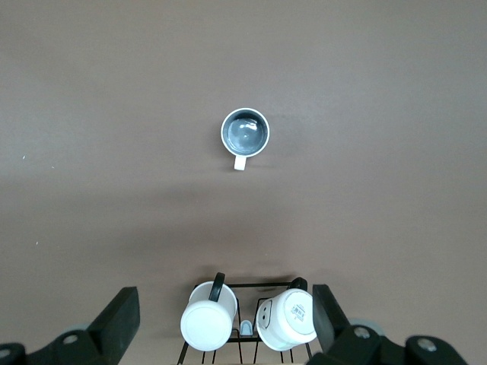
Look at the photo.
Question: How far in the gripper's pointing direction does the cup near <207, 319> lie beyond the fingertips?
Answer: That'd be 29.9 centimeters.

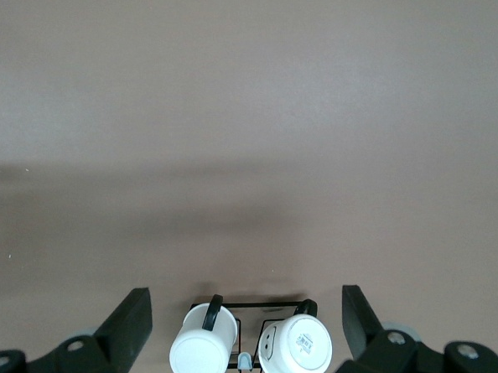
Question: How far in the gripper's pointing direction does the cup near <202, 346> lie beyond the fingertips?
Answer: That'd be 27.5 centimeters.

